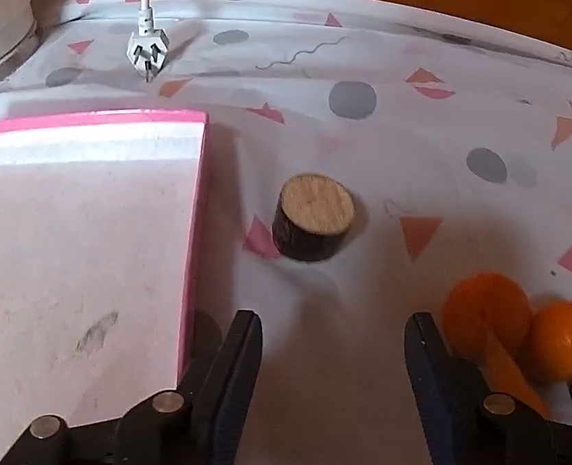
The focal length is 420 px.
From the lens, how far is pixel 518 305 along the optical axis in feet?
0.512

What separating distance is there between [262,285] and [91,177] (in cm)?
11.7

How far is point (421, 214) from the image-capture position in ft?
0.736

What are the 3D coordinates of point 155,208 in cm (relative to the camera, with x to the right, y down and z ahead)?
(-6.7, -1.1, 20.7)

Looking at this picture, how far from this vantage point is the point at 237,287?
0.184m

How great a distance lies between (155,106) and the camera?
253 mm

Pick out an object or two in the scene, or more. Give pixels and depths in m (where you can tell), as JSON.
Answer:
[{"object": "carrot", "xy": [513, 374], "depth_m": 0.143}, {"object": "pink tray", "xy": [186, 225]}, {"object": "bark-sided wood slice", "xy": [314, 216], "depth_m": 0.187}]

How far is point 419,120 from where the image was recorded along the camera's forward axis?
264 mm

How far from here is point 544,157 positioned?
0.263 m

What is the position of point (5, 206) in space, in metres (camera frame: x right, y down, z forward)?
(-0.162, -0.013, 0.203)

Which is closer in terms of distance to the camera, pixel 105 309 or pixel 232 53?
pixel 105 309

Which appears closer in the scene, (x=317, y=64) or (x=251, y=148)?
(x=251, y=148)

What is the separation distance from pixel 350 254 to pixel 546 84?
28.9 centimetres

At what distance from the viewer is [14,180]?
21.6 cm

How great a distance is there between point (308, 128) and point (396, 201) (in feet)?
0.238

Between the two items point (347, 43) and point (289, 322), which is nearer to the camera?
point (289, 322)

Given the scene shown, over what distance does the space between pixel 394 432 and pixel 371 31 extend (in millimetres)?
322

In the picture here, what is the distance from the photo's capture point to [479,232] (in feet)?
0.723
